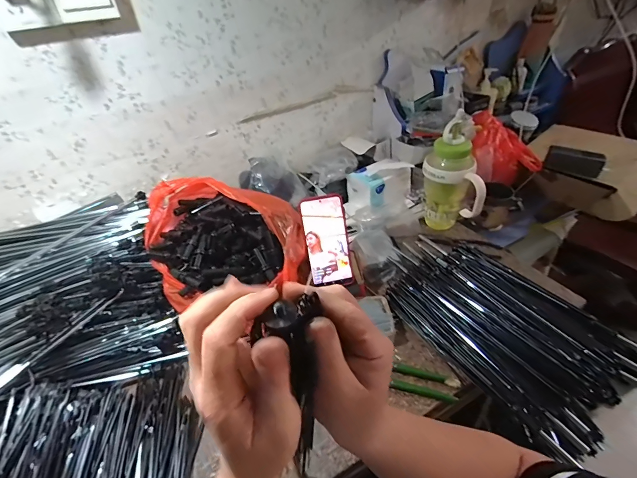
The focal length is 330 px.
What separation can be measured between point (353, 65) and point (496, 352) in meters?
0.754

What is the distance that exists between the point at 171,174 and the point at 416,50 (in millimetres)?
735

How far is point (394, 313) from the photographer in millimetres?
606

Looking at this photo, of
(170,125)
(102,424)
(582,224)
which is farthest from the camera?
(582,224)

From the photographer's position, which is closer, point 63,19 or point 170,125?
point 63,19

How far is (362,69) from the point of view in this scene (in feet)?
2.966

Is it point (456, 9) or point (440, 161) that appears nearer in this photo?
point (440, 161)

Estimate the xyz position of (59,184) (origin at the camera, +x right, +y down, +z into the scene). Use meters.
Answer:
(-0.532, -0.112, 0.687)

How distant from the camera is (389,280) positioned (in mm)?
684

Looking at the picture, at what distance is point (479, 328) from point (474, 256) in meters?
0.194

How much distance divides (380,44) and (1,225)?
97.0 centimetres

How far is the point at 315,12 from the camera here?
0.769 m

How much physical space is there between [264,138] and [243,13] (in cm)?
27.0

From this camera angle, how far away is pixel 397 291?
2.071 feet

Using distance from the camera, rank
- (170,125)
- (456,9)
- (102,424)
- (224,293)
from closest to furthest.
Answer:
(224,293) < (102,424) < (170,125) < (456,9)

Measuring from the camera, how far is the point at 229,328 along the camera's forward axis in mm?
177

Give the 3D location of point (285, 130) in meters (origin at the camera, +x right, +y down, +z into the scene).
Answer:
(-0.088, -0.286, 0.883)

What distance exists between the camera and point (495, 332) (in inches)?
20.36

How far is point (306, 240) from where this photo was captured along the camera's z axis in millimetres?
590

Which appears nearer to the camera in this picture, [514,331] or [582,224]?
[514,331]

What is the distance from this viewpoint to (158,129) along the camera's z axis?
2.382 feet

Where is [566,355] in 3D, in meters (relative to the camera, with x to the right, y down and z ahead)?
(0.354, 0.167, 0.478)

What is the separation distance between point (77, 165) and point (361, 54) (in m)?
0.723
